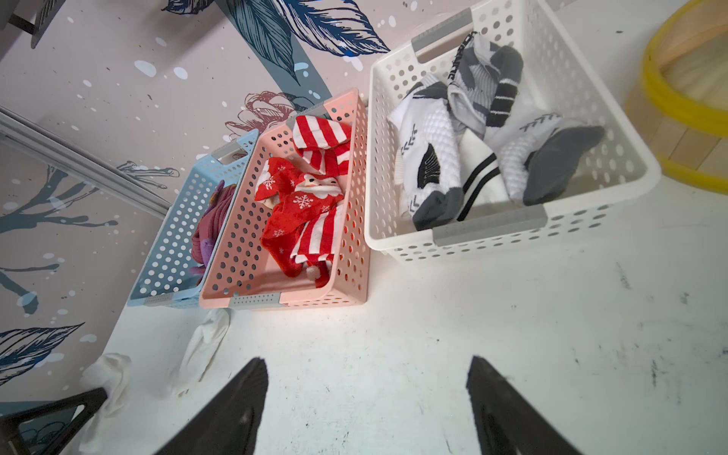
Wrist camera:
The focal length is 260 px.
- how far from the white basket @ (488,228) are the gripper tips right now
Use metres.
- approximately 0.144 metres
